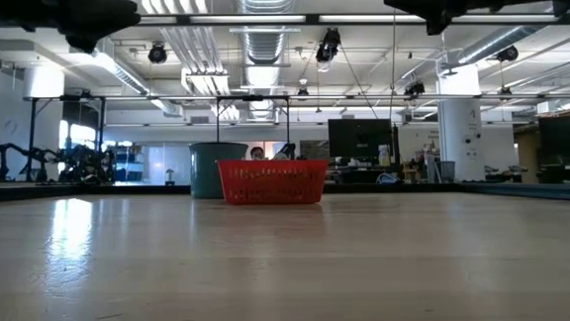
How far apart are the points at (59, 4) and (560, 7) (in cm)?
59.3
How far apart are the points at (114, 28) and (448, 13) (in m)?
0.48
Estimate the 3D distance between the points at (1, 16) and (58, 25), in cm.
6.2
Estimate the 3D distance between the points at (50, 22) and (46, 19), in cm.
0.6
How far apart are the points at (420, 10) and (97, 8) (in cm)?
42.7
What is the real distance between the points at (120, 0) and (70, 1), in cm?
6.0
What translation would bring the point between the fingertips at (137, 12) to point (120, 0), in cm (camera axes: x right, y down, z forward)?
-1.2, -0.5, -2.6
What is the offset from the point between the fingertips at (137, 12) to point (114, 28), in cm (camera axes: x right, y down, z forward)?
-3.5, 1.9, 0.7
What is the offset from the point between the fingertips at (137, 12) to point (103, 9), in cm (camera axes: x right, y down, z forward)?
-2.9, 1.1, -3.7
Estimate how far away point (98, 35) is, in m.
0.46
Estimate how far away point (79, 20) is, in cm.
40.5
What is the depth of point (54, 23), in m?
0.41
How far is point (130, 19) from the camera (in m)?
0.46
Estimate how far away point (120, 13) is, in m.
0.42
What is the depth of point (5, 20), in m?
0.41
